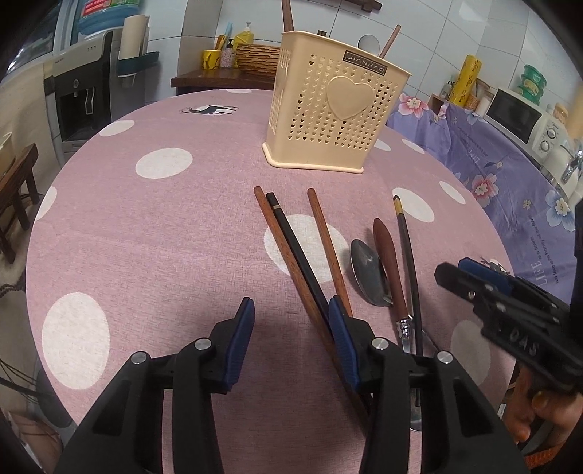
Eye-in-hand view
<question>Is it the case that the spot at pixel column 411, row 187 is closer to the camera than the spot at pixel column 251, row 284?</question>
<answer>no</answer>
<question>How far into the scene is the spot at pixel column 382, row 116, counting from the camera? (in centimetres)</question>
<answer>21.7</answer>
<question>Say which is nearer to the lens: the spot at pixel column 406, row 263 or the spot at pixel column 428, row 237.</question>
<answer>spot at pixel column 406, row 263</answer>
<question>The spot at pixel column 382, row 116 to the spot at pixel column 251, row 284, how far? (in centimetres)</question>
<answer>23.3</answer>
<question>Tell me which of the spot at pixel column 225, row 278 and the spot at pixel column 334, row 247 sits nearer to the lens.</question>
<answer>spot at pixel column 225, row 278</answer>
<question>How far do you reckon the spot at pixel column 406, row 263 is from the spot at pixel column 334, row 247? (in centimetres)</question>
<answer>7.5</answer>
